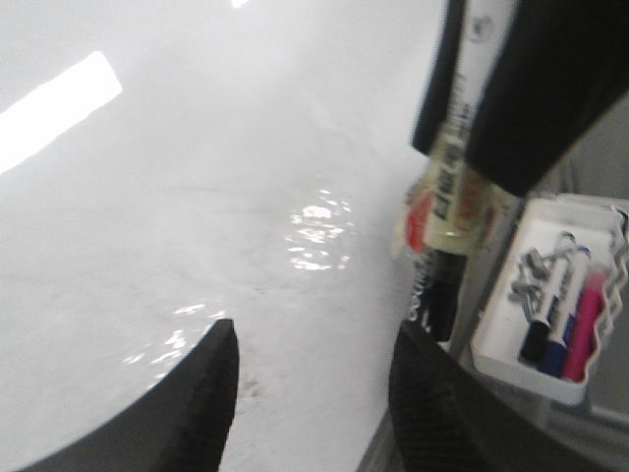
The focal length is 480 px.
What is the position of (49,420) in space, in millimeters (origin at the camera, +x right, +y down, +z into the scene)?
(-90, 69, 166)

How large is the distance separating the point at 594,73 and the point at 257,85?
183 mm

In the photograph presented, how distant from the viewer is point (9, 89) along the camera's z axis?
20.6 cm

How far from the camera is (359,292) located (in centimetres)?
24.0

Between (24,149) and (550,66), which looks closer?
(550,66)

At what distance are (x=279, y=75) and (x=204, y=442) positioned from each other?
225 millimetres

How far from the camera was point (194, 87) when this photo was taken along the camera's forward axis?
248mm

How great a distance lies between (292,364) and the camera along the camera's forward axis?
0.211 metres

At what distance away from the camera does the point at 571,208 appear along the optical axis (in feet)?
1.659

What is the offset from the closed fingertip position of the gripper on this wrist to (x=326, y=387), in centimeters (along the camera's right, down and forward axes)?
(0.6, 4.2, 9.7)

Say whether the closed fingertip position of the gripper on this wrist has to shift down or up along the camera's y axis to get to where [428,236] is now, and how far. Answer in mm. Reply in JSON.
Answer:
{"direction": "up", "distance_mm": 27}

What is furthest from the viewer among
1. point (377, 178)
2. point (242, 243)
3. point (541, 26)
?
point (377, 178)

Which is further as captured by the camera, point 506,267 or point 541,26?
point 506,267

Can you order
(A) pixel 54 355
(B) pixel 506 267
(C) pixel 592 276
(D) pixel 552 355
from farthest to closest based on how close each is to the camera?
(B) pixel 506 267 → (C) pixel 592 276 → (D) pixel 552 355 → (A) pixel 54 355

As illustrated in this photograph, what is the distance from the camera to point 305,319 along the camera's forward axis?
22.2 cm

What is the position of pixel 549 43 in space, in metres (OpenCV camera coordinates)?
(0.055, -0.040, 0.114)

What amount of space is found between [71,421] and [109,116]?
0.127 m

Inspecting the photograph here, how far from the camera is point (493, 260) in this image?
28.1 cm

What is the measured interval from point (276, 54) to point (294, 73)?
1.5 centimetres

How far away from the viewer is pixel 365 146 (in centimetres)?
28.4

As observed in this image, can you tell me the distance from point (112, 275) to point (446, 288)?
0.425 feet

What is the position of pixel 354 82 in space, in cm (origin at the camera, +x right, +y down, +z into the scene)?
(2.4, -8.4, 30.3)

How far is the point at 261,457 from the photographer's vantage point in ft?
0.626

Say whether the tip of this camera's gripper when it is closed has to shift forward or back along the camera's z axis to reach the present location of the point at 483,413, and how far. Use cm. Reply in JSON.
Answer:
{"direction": "back", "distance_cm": 4.0}

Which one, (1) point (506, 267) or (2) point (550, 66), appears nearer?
(2) point (550, 66)

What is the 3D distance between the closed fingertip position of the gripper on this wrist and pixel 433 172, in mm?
62

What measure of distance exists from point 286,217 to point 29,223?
109 mm
